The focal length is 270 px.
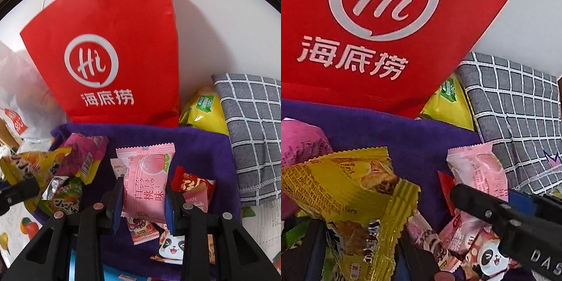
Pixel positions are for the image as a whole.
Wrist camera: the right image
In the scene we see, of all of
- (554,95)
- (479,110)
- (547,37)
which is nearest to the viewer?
(479,110)

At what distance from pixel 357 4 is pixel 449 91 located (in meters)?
0.200

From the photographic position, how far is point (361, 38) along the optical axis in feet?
0.670

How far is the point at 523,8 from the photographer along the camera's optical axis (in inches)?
15.32

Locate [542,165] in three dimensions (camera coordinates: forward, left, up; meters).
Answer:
(0.448, -0.218, -0.039)

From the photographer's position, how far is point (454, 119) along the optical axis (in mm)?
354

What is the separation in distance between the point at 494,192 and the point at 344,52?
0.537 ft

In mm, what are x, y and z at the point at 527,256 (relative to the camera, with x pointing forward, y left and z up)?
(129, -60, -59)

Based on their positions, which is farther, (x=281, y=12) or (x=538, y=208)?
(x=538, y=208)

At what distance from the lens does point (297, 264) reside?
0.074 m

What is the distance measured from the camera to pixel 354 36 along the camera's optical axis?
199 mm

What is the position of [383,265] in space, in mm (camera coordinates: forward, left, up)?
(105, 14, -53)

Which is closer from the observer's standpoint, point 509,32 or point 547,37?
point 509,32

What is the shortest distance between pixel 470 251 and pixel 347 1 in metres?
0.237

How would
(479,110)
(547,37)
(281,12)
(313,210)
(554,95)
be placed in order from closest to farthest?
1. (313,210)
2. (281,12)
3. (479,110)
4. (547,37)
5. (554,95)

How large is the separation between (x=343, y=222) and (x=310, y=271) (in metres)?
0.041

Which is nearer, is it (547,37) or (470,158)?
(470,158)

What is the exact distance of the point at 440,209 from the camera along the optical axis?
28.4 centimetres

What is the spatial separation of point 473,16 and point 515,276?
25.6cm

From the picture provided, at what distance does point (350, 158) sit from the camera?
0.125 meters

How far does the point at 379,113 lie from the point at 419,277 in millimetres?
217

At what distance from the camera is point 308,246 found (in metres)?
0.083

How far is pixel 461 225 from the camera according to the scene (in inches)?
9.93
